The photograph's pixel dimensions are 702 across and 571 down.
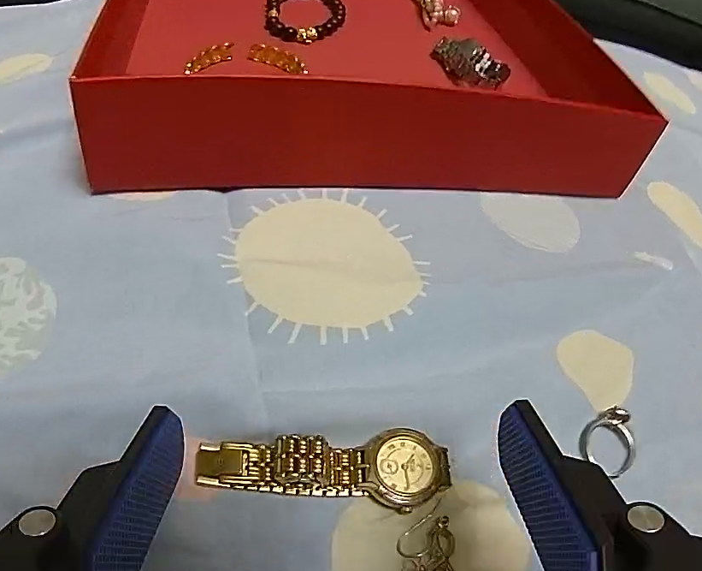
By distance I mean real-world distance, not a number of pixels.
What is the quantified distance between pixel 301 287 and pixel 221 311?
0.03 meters

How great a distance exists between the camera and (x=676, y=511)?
0.14 metres

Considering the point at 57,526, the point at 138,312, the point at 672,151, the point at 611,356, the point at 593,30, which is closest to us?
the point at 57,526

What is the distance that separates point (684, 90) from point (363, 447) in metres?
0.40

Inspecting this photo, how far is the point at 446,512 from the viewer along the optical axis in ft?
0.44

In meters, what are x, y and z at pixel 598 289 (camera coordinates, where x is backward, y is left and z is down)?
(-0.195, -0.098, 0.002)

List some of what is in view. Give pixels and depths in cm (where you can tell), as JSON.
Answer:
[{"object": "dark watch", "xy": [471, 62], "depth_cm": 26.3}, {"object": "gold watch", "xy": [333, 466], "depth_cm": 13.5}, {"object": "dark bead bracelet", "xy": [304, 14]}, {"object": "silver ring", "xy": [606, 441]}, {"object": "red tray", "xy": [367, 150], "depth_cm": 18.7}]

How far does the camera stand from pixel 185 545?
0.12m

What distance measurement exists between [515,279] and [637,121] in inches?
3.59

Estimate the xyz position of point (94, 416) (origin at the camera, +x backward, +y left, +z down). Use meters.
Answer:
(-0.132, 0.071, 0.036)

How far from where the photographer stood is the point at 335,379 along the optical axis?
15.2 cm

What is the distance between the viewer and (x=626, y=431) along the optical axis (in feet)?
0.51

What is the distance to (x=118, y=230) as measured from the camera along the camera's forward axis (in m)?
0.17

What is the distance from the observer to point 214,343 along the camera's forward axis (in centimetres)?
15.2

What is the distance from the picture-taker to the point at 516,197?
0.717 feet

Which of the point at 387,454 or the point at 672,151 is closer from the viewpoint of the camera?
the point at 387,454

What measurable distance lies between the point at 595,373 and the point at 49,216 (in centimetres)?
20.3

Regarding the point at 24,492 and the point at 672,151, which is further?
the point at 672,151
